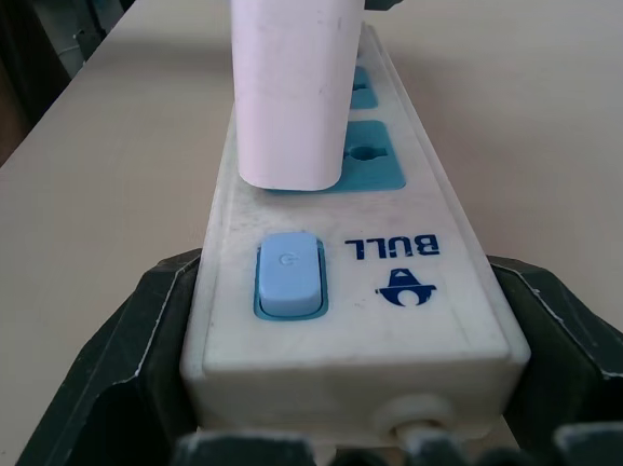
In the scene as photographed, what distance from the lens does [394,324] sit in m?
0.069

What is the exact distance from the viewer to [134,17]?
31.9cm

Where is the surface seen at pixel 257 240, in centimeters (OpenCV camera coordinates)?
(-1.0, 0.1, 8.3)

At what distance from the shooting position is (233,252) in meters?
0.081

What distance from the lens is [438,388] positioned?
2.66 inches

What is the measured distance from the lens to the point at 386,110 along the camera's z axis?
125 millimetres

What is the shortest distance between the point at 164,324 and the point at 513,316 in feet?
0.183

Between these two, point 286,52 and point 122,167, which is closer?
point 286,52

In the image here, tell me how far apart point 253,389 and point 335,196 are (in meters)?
0.044

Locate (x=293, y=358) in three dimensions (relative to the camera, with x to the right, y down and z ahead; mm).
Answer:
(-3, 19, 65)

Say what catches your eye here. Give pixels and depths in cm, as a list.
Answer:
- switch (289,276): 7.2 cm
- white charger (293,72): 7.5 cm

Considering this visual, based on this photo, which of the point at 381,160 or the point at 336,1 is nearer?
the point at 336,1

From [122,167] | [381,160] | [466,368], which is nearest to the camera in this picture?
[466,368]

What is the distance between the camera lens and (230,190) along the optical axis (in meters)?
0.095

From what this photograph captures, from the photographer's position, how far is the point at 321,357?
2.56 inches

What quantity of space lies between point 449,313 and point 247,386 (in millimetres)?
34

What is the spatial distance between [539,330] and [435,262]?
0.020 metres

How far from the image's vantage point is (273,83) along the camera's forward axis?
0.076m
